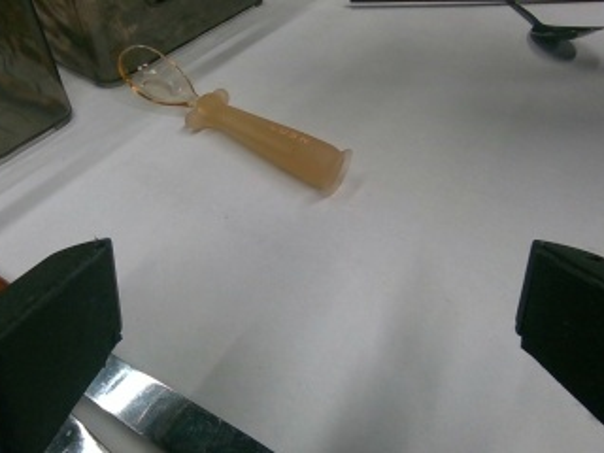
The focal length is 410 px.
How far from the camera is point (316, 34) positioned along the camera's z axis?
0.27 metres

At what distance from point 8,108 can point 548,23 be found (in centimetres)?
35.5

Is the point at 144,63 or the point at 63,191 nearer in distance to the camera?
the point at 63,191

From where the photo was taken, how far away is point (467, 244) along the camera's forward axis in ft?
0.55

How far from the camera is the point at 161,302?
5.38 inches

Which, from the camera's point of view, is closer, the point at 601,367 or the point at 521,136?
the point at 601,367

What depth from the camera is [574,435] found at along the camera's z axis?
12.5 cm

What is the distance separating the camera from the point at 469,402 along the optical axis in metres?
0.13

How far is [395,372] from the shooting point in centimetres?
13.0

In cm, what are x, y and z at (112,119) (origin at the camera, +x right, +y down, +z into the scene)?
(-9.2, -5.2, 19.4)

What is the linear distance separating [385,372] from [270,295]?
0.149 feet

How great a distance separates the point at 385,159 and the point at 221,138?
79mm

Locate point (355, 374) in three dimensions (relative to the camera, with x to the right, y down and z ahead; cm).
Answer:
(1.7, 4.6, 12.9)

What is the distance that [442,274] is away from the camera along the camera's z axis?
157 millimetres

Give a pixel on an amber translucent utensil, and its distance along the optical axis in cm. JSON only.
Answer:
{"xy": [268, 133], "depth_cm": 18.0}

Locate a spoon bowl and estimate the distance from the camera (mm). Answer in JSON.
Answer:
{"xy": [557, 31], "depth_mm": 284}

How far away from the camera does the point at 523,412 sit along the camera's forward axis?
0.13 m

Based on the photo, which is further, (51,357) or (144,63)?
(144,63)

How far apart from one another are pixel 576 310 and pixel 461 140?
158 millimetres
